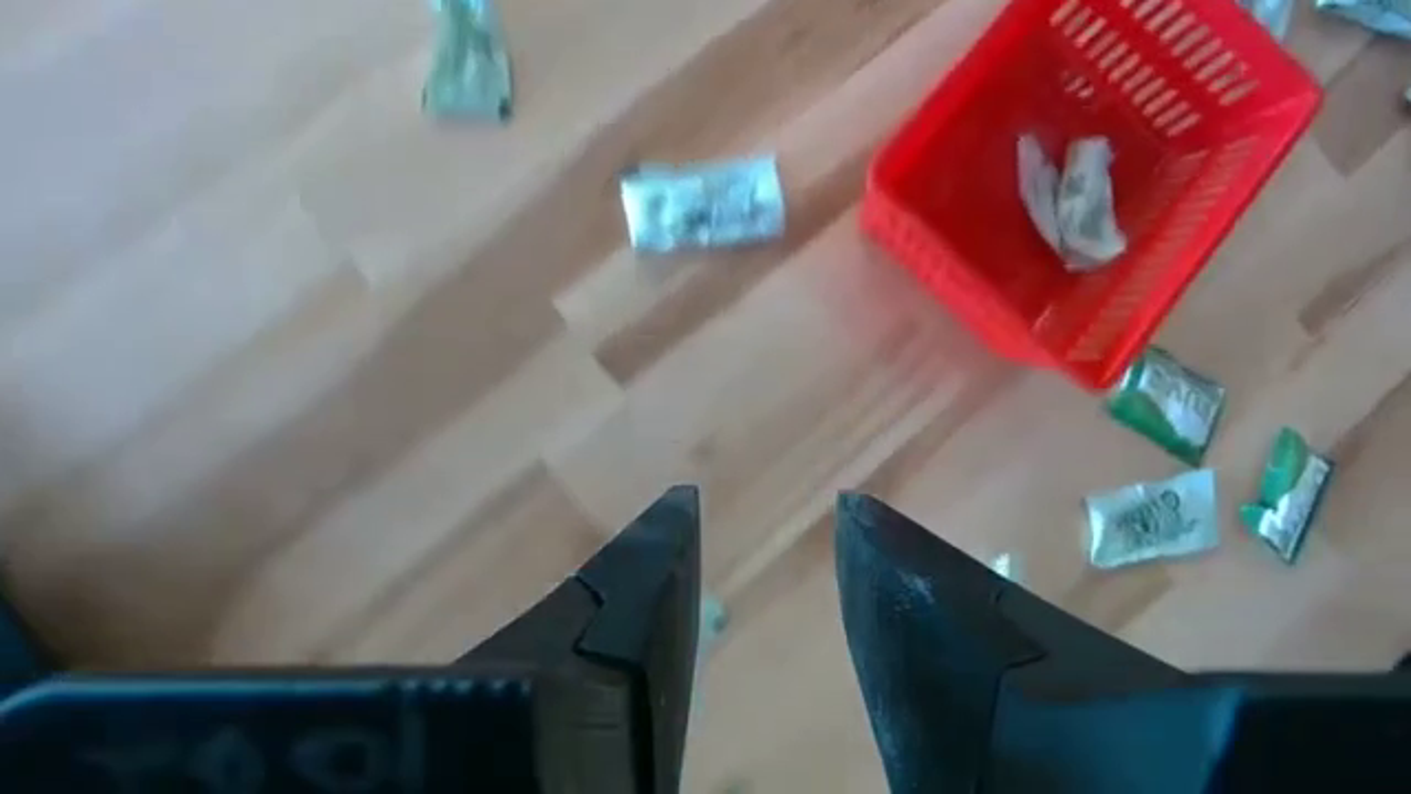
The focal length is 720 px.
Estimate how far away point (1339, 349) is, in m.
0.32
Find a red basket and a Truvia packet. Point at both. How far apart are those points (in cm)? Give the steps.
Red basket: pixel (1162, 76), depth ≈ 29.0 cm
Truvia packet: pixel (1154, 519), depth ≈ 30.3 cm
Difference across the image ≈ 18.4 cm
Depth difference = 30.3 - 29.0 = 1.3 cm
Total distance = √(difference across the image² + depth difference²) = √(18.4² + 1.3²) = 18.4 cm
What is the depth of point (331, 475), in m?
0.26
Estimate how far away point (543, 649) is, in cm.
6.0
